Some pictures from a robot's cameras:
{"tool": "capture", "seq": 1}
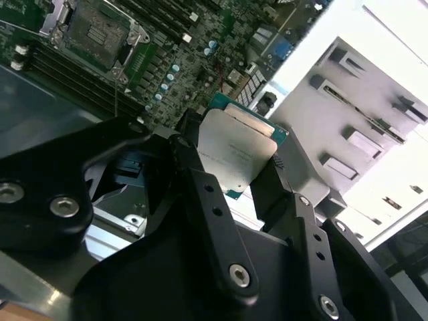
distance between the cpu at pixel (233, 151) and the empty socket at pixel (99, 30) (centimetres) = 24.5
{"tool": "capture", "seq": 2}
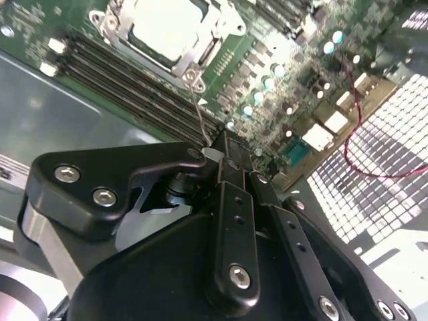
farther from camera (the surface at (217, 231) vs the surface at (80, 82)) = surface at (80, 82)
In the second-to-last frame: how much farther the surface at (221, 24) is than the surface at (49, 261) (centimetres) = 23.1
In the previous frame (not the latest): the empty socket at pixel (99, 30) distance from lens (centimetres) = 29.2
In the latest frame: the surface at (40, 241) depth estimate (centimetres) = 7.4
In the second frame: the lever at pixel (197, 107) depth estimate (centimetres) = 23.6
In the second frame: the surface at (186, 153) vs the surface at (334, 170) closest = surface at (186, 153)
